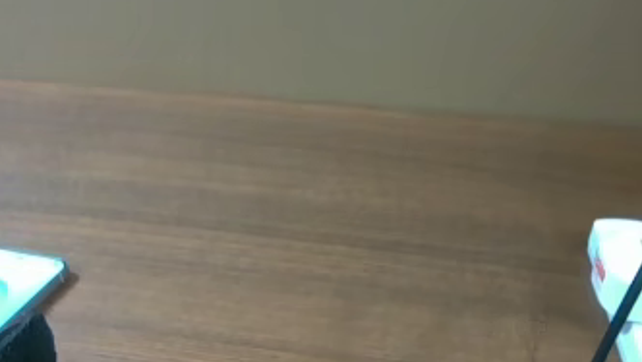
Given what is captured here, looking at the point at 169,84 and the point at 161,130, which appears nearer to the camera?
the point at 161,130

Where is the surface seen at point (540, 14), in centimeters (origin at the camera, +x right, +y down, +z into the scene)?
(20.5, -15.5, 56.3)

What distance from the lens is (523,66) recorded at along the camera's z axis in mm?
591

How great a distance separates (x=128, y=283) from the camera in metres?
0.399

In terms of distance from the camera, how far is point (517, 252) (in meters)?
0.424

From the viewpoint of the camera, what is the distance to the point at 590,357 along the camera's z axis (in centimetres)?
34.4

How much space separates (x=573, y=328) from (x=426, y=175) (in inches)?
7.35

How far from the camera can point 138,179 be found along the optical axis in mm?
508

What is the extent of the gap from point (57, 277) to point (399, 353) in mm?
209

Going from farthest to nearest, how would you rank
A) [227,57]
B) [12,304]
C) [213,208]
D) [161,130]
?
[227,57] > [161,130] > [213,208] > [12,304]

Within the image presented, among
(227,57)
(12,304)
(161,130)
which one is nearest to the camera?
(12,304)

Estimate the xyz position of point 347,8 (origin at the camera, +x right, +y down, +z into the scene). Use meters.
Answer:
(0.026, -0.165, 0.590)

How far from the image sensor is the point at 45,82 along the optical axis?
2.233 ft

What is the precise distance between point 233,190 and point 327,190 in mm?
73

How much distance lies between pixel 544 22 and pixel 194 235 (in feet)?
1.213

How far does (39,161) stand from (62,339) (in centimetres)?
22.1

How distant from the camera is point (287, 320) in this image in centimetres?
37.1

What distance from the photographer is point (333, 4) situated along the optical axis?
23.27 inches

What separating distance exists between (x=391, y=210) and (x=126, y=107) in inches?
12.02

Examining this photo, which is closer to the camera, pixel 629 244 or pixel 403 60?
pixel 629 244

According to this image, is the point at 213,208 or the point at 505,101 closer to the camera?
the point at 213,208

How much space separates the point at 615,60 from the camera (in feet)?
1.879

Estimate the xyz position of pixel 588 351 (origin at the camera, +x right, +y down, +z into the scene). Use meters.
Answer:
(0.149, 0.094, 0.348)
